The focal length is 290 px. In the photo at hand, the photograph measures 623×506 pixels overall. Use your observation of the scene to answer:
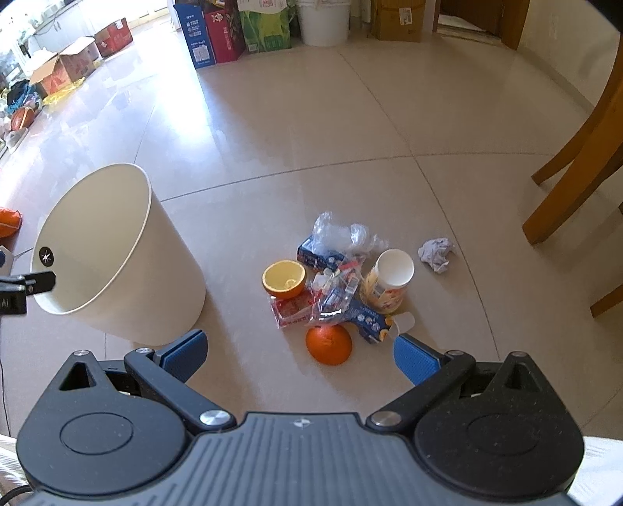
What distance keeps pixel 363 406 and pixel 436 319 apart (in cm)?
20.7

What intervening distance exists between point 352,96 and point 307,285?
63.8 centimetres

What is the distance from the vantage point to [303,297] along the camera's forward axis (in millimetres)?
499

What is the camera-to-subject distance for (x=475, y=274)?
523 millimetres

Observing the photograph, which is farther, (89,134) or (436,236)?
(89,134)

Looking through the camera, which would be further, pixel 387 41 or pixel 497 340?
pixel 387 41

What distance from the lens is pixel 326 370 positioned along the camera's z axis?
1.522ft

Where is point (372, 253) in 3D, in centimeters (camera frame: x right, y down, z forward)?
(12.7, -1.8, 51.8)

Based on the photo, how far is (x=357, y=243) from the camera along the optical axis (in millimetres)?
501

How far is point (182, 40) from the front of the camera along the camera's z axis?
1.219 metres

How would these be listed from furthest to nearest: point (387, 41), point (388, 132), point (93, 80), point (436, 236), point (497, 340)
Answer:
point (93, 80), point (387, 41), point (388, 132), point (436, 236), point (497, 340)

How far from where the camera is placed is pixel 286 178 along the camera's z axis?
0.645 metres

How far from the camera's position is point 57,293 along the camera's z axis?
32.1 cm

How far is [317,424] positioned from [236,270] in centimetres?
51.3

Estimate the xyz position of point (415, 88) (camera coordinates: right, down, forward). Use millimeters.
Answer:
(392, -607, 814)

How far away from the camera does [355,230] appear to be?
51.4 cm

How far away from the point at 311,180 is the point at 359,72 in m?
0.575

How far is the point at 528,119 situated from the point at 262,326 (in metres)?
1.209

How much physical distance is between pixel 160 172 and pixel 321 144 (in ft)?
1.427

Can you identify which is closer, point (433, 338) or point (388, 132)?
point (433, 338)

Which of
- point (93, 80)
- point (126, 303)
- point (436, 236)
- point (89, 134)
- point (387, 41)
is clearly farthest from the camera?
point (93, 80)

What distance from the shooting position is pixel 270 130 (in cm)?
72.2

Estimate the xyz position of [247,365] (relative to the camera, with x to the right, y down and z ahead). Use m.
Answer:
(-0.095, 0.176, 0.473)
